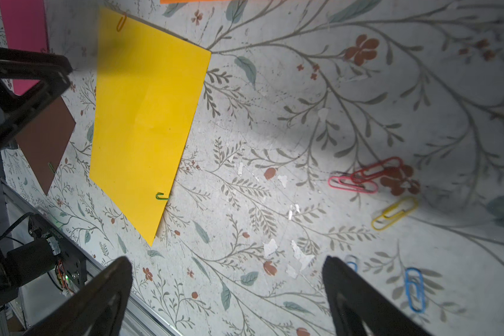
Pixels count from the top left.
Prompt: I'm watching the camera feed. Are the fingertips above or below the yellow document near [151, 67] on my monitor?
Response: below

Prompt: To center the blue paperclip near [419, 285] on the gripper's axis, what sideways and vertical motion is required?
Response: 11.6 cm right and 3.4 cm down

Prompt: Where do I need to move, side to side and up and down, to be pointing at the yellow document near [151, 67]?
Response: 8.0 cm left and 7.3 cm up

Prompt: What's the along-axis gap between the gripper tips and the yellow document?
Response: ~15.0 cm

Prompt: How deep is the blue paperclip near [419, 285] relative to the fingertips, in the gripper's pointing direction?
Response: ~1.5 cm

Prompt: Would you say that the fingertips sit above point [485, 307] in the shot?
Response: yes

